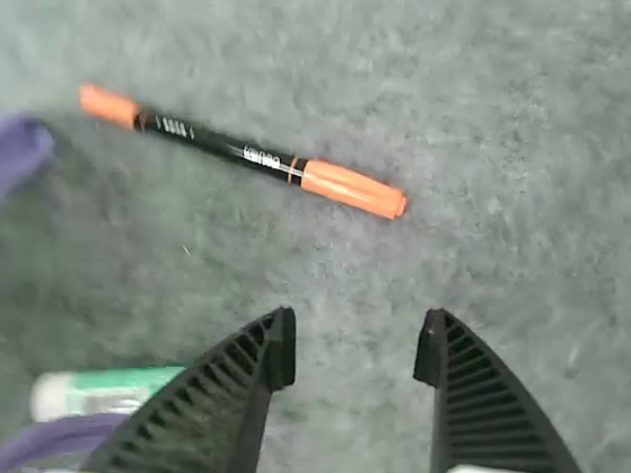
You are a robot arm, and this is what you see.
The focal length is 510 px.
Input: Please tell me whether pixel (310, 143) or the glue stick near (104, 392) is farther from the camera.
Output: Pixel (310, 143).
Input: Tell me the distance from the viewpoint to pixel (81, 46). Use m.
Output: About 0.233m.
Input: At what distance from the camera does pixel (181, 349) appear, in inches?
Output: 7.9in from the camera.
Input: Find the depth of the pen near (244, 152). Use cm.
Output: It's about 20.9cm away.
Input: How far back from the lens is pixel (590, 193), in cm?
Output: The depth is 19.5cm.
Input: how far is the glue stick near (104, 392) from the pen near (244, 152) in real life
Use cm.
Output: Around 10.3cm, point to point.
